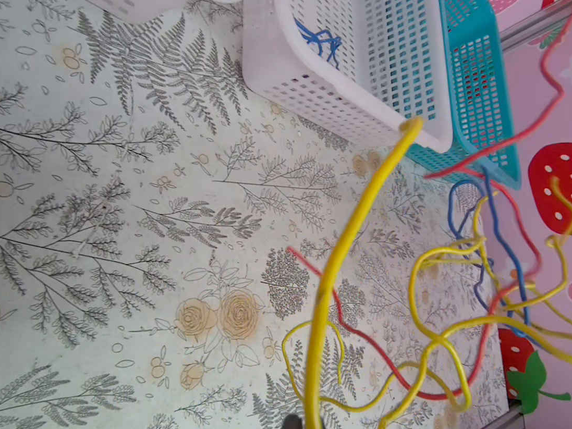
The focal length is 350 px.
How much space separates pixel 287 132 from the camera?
37.9 cm

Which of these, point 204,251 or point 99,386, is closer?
point 99,386

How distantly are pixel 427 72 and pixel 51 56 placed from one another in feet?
1.26

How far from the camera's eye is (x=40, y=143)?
231 millimetres

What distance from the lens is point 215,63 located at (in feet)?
1.09

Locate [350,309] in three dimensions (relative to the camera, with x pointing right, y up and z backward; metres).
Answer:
(0.074, -0.102, -0.389)

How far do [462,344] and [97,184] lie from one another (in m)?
0.56

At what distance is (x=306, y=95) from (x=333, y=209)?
0.13m

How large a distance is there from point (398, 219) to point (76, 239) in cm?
39.5

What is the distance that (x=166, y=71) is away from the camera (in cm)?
30.0

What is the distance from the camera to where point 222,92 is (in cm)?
33.3

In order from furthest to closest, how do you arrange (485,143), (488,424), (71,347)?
1. (485,143)
2. (488,424)
3. (71,347)

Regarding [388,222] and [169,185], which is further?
[388,222]

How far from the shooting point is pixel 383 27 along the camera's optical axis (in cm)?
48.6

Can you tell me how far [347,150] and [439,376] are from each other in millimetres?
328

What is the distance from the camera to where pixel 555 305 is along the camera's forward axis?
0.64 meters

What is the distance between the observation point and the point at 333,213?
1.318 feet

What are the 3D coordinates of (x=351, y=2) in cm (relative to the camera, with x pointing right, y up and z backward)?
(9.5, 28.2, -51.1)

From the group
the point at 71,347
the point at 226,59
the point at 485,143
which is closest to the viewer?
the point at 71,347

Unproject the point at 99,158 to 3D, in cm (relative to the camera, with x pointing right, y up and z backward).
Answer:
(-12.8, 3.5, -25.1)

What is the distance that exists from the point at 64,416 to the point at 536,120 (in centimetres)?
85.3

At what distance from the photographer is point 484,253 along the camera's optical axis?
680 mm

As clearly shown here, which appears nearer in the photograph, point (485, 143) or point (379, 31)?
point (379, 31)
